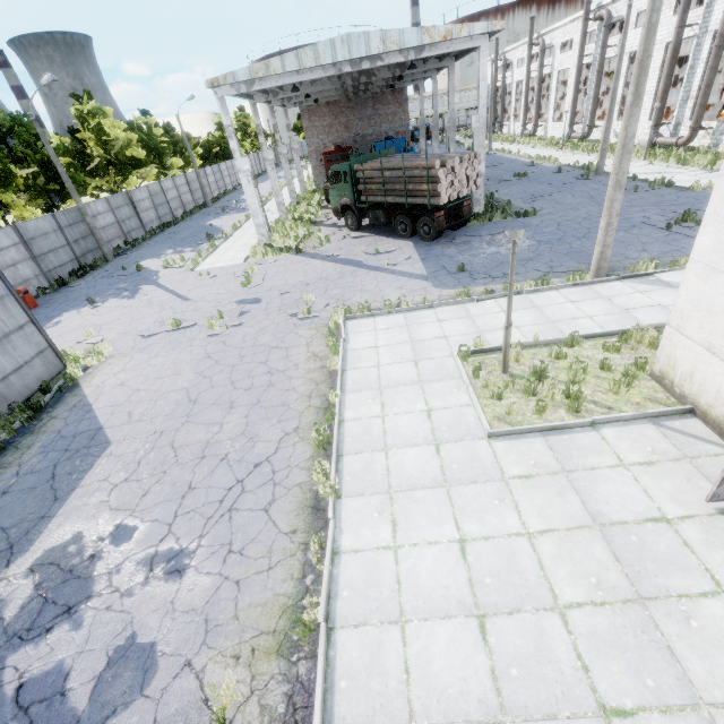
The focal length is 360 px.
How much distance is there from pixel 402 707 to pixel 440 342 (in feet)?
25.7

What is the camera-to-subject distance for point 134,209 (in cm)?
3094

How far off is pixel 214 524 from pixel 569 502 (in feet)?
19.7

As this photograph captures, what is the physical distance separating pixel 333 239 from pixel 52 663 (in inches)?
797

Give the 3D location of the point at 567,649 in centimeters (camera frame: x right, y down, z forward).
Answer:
(242, 339, 427)

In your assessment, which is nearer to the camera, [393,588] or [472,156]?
[393,588]

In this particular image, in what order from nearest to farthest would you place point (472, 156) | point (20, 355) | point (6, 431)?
point (6, 431) → point (20, 355) → point (472, 156)

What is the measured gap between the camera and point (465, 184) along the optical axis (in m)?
17.2

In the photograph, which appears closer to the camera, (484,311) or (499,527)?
(499,527)

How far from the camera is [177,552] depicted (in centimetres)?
609

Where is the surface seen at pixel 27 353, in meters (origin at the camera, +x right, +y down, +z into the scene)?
(-10.48, -0.27, 11.35)

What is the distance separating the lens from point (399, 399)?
27.8 feet

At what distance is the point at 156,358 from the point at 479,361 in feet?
33.9

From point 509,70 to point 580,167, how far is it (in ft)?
139

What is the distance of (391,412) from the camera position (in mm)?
8148

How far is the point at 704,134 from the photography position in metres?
25.9

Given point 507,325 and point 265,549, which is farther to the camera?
point 507,325

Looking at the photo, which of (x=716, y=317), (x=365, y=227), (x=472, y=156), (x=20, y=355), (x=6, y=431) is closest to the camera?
(x=716, y=317)

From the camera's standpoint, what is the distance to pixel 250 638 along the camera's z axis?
16.0ft

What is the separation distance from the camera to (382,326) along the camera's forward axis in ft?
38.0

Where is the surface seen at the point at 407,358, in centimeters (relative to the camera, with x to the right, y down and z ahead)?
(125, -11, 986)

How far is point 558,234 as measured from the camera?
1614 cm

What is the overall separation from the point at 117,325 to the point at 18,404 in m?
5.64
